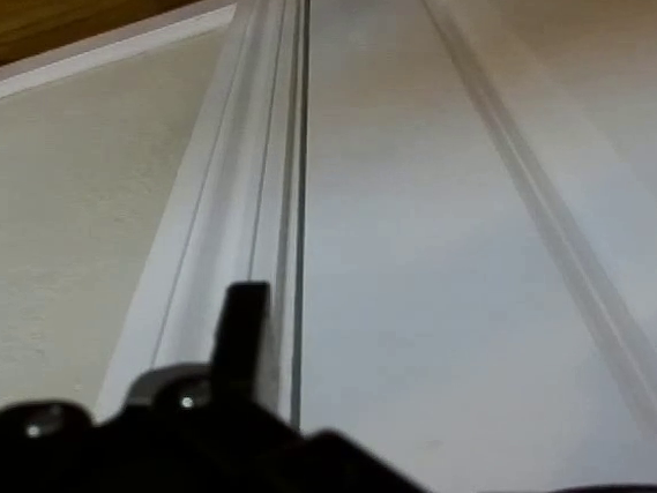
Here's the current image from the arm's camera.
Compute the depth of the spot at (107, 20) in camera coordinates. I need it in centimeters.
Roughly 101.5 cm.

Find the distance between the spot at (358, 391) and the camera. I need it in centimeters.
28.8 cm, roughly.

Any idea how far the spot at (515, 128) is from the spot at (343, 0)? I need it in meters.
It comes to 0.433 m.

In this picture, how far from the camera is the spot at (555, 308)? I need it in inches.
Depth: 11.5 in.

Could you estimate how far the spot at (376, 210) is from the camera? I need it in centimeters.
39.9 cm from the camera.

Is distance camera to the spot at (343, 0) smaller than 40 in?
Yes

